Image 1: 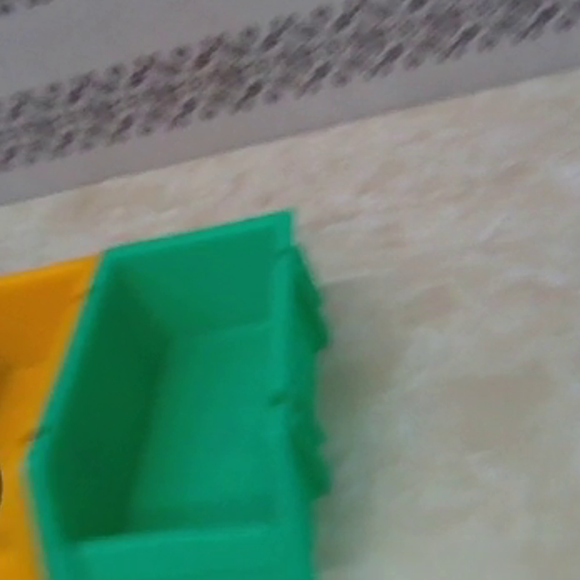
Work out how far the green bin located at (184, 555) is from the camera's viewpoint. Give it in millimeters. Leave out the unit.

270

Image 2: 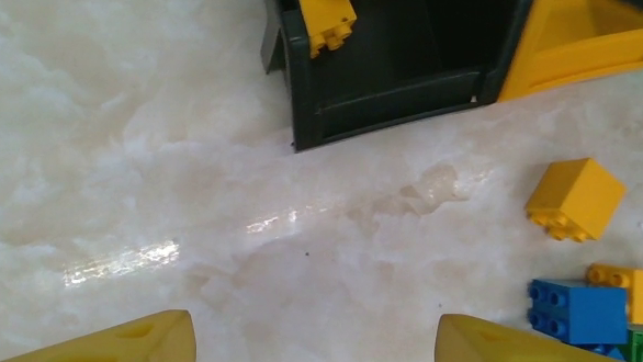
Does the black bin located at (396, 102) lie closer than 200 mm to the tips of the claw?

yes

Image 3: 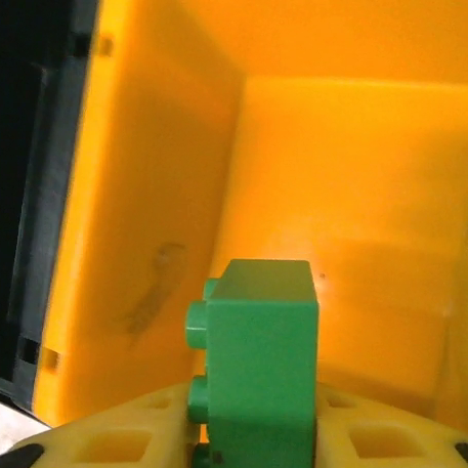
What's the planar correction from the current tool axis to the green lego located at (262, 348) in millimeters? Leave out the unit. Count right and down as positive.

(2, -27)

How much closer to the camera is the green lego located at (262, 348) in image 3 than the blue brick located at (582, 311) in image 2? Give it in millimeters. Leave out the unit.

176

